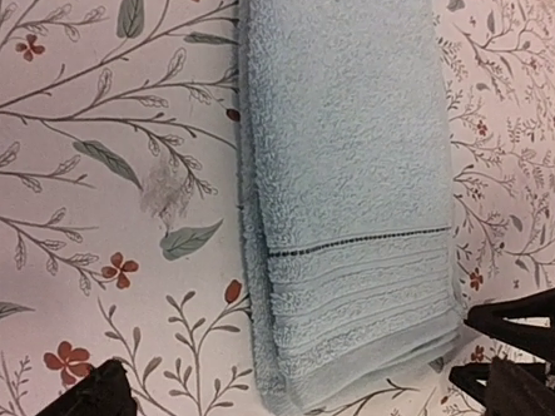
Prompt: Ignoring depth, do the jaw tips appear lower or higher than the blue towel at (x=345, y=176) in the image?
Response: lower

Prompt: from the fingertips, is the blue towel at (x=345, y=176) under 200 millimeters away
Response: yes

